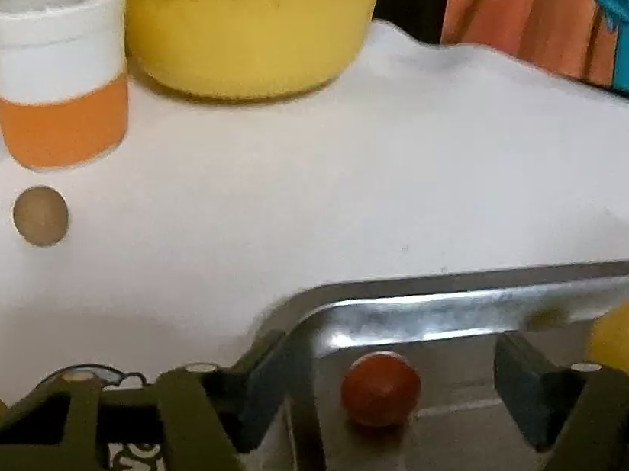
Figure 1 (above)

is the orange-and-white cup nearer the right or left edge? Left
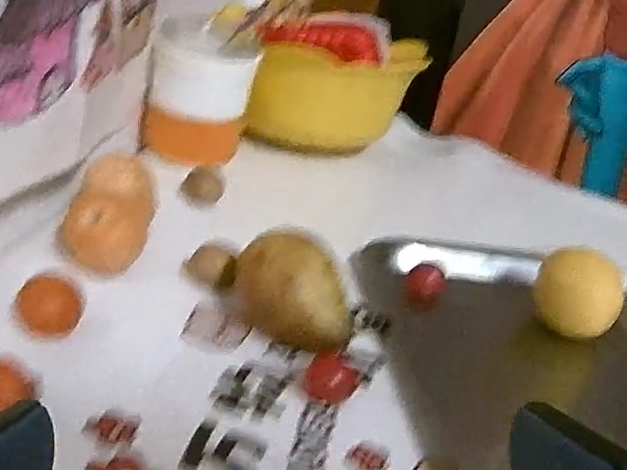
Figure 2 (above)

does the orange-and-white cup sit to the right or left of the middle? Left
